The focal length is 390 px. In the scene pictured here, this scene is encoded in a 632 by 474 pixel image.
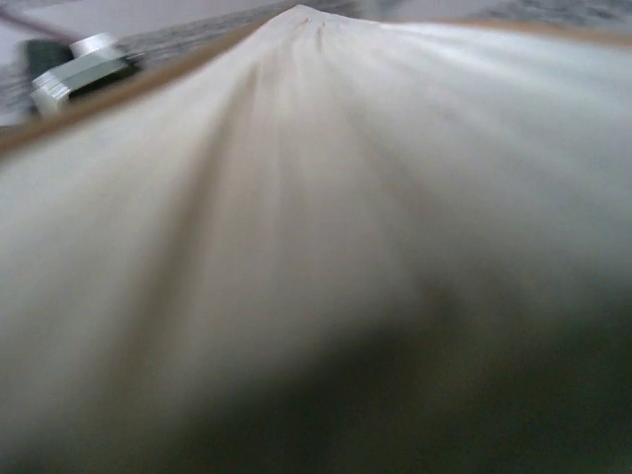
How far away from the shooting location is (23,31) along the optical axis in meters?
0.529

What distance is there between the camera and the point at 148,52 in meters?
0.634
